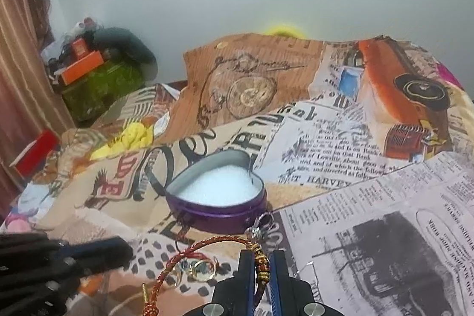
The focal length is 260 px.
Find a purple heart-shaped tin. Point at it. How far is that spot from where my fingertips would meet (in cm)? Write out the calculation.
Where the fingertips would meet: pixel (259, 266), depth: about 12.9 cm
Purple heart-shaped tin: pixel (214, 217), depth: about 23.4 cm
Ahead = object depth - fingertip depth = 23.4 - 12.9 = 10.5 cm
Right of the fingertips: about -3.9 cm
Down from the fingertips: about -1.5 cm
Distance = sqrt(ahead^2 + right^2 + down^2) = sqrt(10.5^2 + (-3.9)^2 + (-1.5)^2) = 11.3 cm
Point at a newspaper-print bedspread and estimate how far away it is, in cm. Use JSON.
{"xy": [415, 236], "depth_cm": 19.6}
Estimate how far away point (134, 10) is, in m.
1.278
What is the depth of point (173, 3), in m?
1.225
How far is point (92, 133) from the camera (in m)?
0.902
